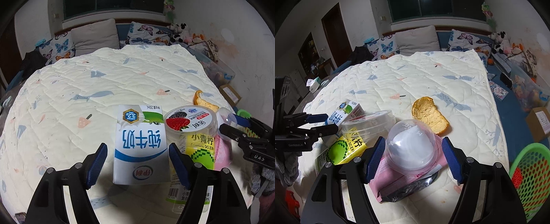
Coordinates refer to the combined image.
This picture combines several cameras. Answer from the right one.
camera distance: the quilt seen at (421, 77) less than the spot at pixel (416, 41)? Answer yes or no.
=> yes
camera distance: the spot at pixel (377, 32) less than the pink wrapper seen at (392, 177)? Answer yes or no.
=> no
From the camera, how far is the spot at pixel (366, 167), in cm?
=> 6.6 centimeters from the camera.
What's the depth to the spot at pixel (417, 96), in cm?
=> 24.2 centimeters, roughly.
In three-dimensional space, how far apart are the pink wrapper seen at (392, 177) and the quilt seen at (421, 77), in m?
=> ~0.266 meters
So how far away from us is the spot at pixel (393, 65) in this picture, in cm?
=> Somewhere near 40.9 centimeters.
